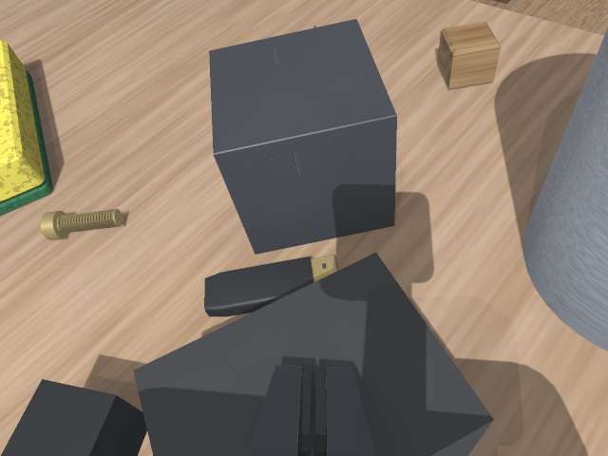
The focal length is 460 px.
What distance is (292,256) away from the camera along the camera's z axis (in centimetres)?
18.3

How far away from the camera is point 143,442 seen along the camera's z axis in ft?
0.490

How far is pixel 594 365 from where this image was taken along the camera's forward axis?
143 mm

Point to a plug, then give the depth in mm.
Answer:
(261, 284), 168 mm

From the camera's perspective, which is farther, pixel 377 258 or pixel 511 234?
pixel 511 234

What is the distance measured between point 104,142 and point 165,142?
1.38 inches

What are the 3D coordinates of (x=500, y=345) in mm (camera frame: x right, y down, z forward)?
(64, 38, 151)

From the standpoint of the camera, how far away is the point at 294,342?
0.117 m

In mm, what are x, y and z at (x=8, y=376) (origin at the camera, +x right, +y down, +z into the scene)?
(-108, 54, 170)

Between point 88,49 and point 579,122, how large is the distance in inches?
11.43

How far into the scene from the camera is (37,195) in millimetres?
221

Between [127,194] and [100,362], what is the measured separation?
0.081 m

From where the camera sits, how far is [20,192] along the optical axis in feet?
0.708

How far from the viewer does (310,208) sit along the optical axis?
0.551 feet

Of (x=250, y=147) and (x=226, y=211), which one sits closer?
(x=250, y=147)

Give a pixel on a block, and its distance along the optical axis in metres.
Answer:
(314,330), 0.118 metres

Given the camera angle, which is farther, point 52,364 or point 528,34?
point 528,34

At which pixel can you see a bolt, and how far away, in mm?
(78, 222), 199 mm

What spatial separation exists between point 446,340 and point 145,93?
0.682ft

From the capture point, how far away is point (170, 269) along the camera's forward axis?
188 millimetres
